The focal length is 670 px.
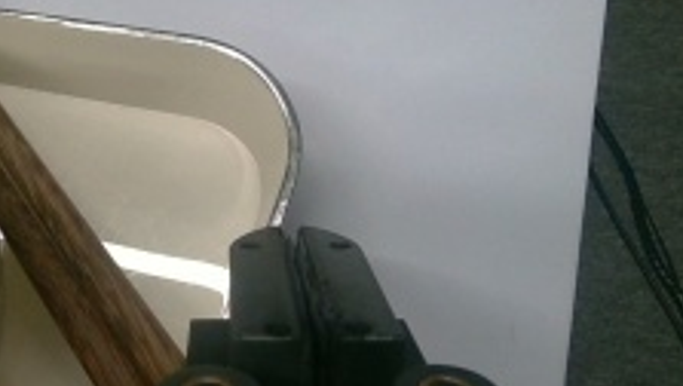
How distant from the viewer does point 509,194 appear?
141 millimetres

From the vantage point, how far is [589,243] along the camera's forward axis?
893 mm

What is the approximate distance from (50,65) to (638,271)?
84.9 centimetres

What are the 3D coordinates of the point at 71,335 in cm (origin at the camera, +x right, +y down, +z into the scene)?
(-4.5, 2.4, 10.4)

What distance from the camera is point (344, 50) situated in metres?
0.16

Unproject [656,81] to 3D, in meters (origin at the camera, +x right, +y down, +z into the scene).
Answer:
(0.431, -0.153, 1.022)

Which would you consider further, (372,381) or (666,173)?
(666,173)

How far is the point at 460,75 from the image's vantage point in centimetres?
15.8

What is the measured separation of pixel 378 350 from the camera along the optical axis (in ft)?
0.25

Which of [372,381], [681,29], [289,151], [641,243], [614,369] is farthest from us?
[681,29]

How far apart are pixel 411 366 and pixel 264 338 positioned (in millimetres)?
17

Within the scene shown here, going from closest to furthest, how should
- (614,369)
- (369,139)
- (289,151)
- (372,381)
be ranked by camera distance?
(372,381)
(289,151)
(369,139)
(614,369)

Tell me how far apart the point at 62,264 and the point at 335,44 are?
88mm

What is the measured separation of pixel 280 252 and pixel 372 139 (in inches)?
2.33

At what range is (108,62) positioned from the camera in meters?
0.14

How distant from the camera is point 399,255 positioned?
0.13m

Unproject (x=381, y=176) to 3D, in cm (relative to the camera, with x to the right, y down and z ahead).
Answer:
(0.8, -0.3, 14.4)

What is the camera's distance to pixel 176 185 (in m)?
0.14

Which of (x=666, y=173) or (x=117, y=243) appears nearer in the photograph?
(x=117, y=243)

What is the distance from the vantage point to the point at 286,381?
0.246ft
